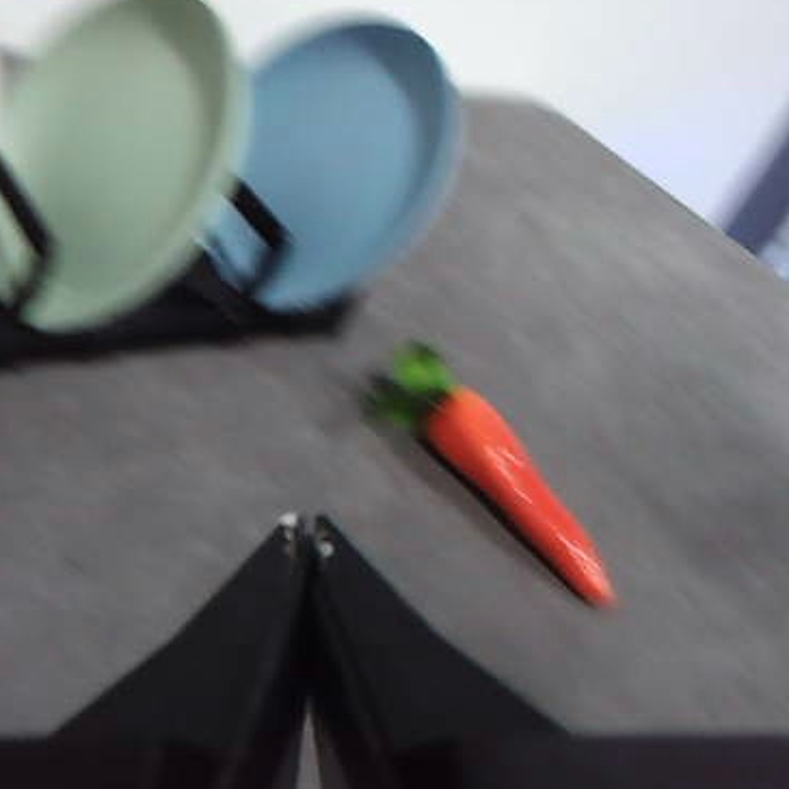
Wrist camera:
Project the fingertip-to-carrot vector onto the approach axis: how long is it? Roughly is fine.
Around 0.39 m.

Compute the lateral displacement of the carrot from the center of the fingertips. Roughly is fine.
Right by 0.08 m.

